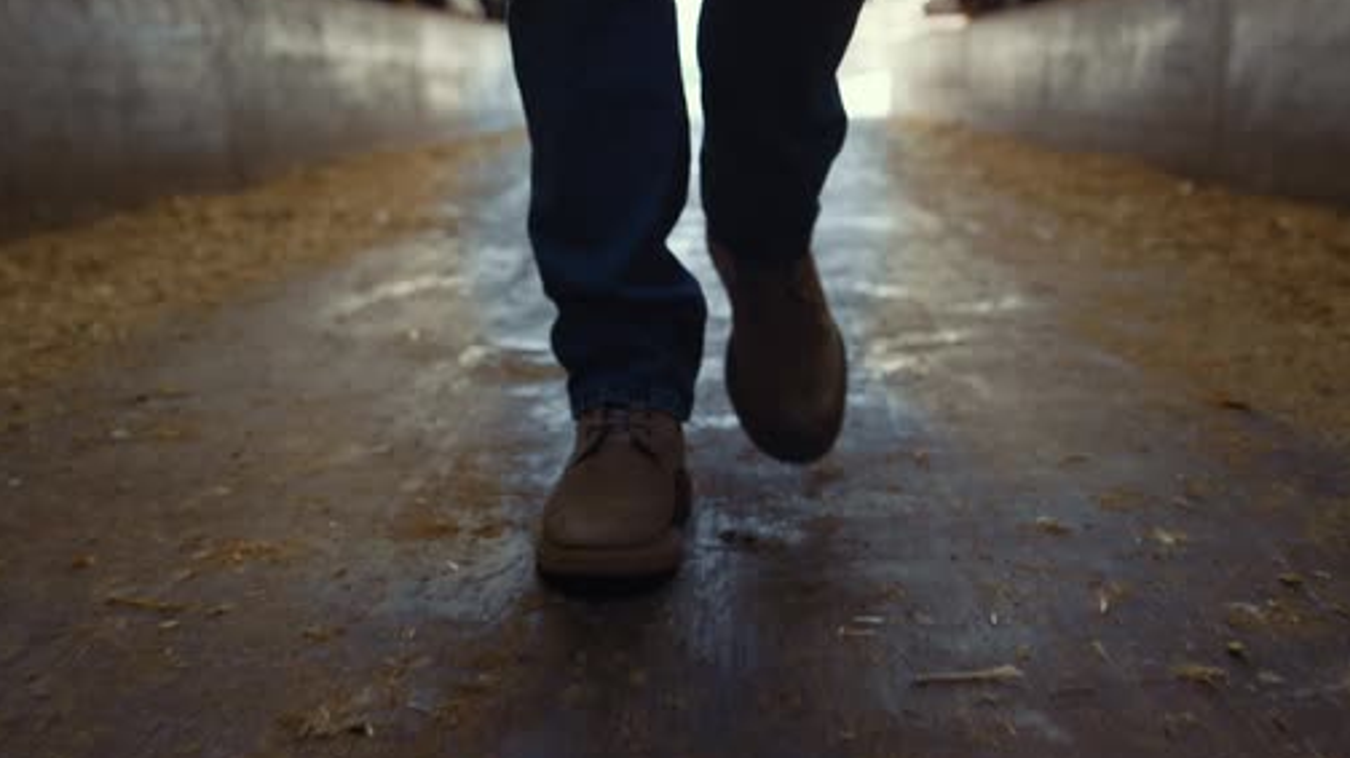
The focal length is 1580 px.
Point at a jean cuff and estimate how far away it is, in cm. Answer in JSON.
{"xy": [630, 397], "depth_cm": 127.0}
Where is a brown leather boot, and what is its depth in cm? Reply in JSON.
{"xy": [783, 357], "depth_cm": 140.3}
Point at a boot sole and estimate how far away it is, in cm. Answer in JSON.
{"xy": [620, 555], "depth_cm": 119.1}
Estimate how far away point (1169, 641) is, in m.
1.114
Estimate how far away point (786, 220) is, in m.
1.372
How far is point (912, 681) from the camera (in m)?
1.075
